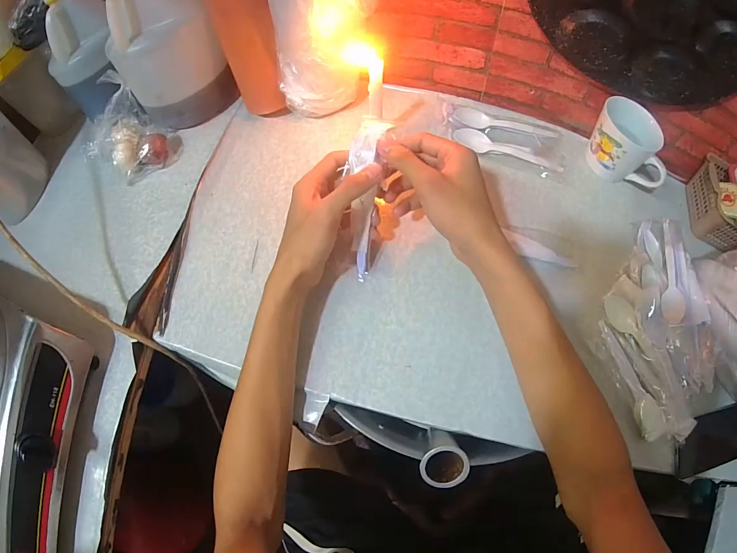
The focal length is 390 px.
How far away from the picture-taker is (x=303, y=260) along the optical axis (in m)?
0.336

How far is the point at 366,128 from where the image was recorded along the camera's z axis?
36.6 centimetres

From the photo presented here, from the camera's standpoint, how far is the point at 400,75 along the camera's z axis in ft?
1.682

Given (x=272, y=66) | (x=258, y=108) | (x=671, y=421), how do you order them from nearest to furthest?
(x=671, y=421), (x=272, y=66), (x=258, y=108)

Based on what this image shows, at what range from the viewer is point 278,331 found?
0.343 metres

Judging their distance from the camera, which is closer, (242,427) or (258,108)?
(242,427)

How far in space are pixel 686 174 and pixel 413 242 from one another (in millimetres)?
464

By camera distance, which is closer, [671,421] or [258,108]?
[671,421]

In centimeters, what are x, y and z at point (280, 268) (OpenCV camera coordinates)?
(-7.8, -0.8, 34.2)

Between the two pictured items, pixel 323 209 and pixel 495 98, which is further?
pixel 495 98

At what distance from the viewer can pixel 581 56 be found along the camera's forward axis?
352 mm

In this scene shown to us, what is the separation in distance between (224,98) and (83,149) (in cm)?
23.5

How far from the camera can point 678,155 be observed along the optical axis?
0.428m

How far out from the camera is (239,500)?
29.7cm

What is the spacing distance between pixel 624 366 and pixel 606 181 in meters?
0.256

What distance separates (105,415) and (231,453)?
19.4 centimetres

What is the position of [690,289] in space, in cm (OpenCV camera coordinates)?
(37.9, 0.1, 34.1)

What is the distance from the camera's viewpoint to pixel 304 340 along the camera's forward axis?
0.389 m

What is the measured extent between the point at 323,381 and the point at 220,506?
165 millimetres

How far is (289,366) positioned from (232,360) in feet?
0.260

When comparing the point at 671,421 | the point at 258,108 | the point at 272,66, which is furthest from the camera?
the point at 258,108

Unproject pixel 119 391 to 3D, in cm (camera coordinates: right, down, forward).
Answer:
(-29.6, 12.6, 37.5)

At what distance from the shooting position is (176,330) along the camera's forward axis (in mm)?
405
